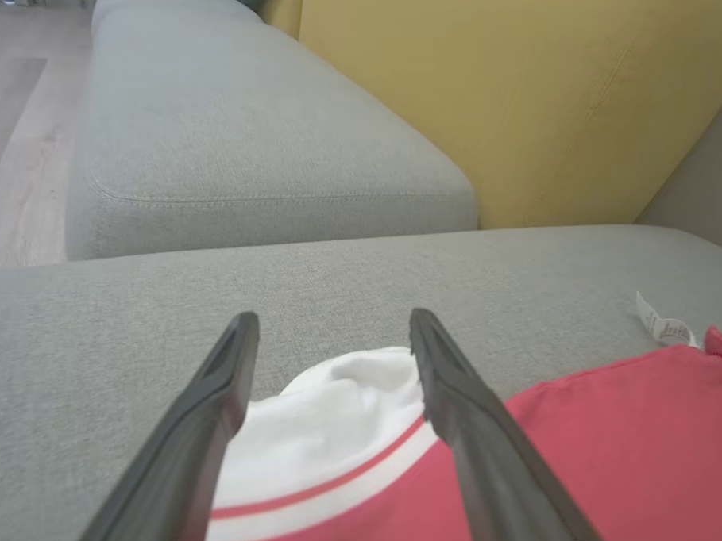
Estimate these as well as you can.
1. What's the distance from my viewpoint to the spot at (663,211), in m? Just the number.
0.718
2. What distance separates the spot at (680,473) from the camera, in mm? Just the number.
213
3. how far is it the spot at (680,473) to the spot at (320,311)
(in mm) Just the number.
223
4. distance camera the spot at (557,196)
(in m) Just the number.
0.602
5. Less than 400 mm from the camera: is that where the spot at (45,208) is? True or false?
False.
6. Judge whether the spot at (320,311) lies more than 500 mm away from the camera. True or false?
False.
